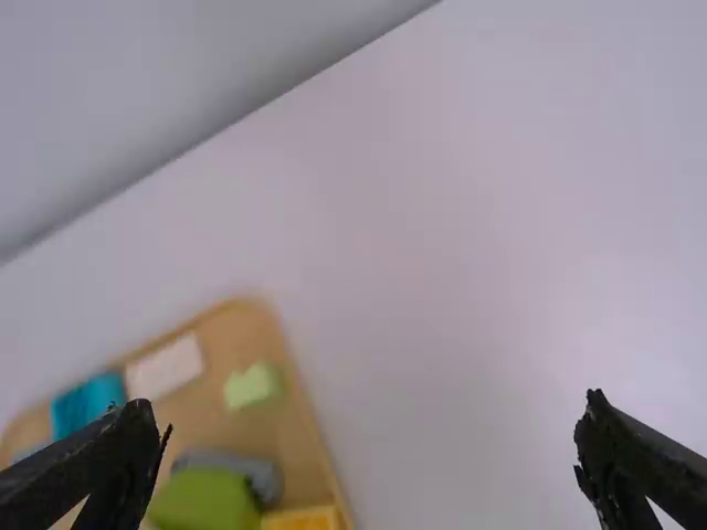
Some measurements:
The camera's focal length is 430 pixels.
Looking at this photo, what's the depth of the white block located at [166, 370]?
Around 33.8 cm.
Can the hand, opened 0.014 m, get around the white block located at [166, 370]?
No.
